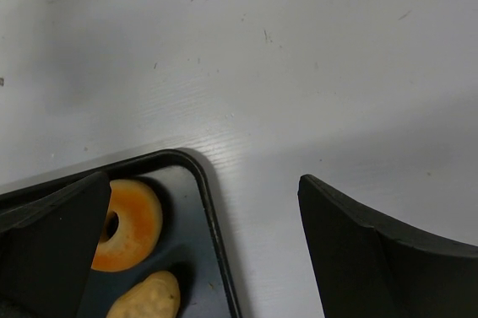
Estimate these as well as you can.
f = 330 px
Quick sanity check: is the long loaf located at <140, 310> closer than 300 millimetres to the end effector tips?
Yes
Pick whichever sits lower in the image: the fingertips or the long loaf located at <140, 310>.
The long loaf located at <140, 310>
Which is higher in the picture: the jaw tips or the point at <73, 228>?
The jaw tips
